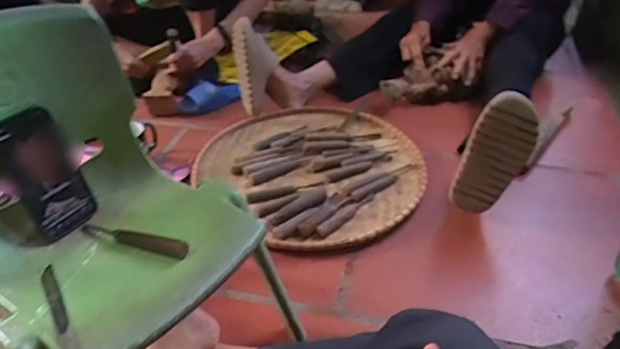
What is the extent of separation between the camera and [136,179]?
0.74m

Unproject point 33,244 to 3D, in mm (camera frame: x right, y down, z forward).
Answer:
(-349, 88, 658)

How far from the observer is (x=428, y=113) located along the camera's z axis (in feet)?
4.27

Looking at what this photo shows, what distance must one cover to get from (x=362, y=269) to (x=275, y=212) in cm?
21.7

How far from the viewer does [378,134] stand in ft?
3.96

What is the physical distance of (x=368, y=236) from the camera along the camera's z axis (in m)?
0.95

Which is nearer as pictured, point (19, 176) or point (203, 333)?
point (19, 176)

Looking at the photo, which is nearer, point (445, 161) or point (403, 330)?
point (403, 330)

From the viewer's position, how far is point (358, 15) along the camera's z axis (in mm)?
1616

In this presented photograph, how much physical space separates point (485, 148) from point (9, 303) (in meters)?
0.74

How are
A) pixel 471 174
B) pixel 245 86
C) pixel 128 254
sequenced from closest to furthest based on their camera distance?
pixel 128 254 → pixel 471 174 → pixel 245 86

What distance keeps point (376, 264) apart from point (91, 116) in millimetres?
518

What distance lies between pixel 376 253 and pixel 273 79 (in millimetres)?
515

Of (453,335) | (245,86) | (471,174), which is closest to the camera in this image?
(453,335)

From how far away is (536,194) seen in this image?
3.439 feet

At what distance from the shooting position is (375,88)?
55.91 inches

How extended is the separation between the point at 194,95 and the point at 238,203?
732 millimetres

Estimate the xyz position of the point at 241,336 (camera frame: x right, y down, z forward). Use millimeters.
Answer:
(-111, 260, 839)

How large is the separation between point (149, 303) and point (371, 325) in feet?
1.35

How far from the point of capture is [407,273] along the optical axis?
89.8cm

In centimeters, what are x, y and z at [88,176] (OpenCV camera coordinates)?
(-30.2, 0.2, 71.4)

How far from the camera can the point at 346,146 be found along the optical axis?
3.908 feet

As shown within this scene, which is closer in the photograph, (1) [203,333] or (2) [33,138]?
(2) [33,138]
